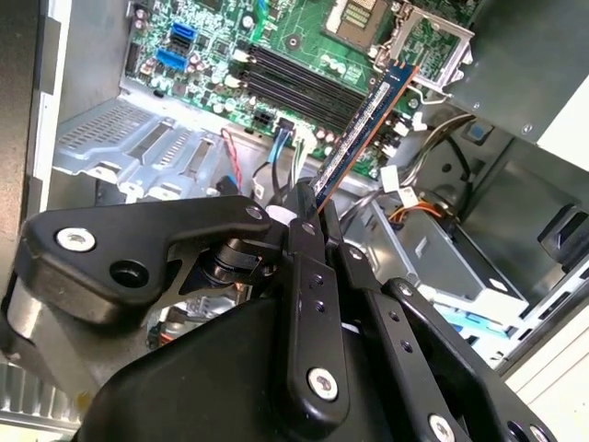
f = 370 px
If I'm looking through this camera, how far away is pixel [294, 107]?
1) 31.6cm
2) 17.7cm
1
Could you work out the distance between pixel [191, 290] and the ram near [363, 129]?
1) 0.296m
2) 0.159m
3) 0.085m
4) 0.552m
3
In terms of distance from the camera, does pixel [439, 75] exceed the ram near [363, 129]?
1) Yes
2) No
1
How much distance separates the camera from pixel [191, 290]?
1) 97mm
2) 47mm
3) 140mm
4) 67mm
1
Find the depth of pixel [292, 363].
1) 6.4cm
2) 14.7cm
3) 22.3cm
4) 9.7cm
1
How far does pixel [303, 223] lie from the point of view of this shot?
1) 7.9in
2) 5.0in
2
